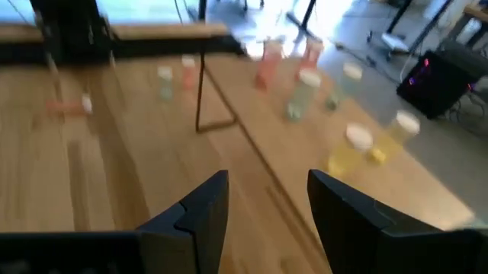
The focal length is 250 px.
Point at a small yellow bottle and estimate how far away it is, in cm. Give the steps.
Position in the image: (346, 157)
Endpoints: (338, 145), (363, 160)
Apparent span = sqrt((363 - 338)^2 + (160 - 145)^2) = 29 px
True span ≈ 3.0 cm
Distance from the camera = focal length * true span / apparent span = 250 * 3.0 / 29 = 25.9 cm
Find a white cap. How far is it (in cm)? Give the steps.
Position in the image: (358, 134)
Endpoints: (349, 124), (369, 149)
Apparent span = sqrt((369 - 349)^2 + (149 - 124)^2) = 32 px
True span ≈ 2.9 cm
Distance from the camera = focal length * true span / apparent span = 250 * 2.9 / 32 = 22.7 cm
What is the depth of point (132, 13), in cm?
249.5
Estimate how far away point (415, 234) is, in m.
0.048
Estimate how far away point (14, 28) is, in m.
0.540
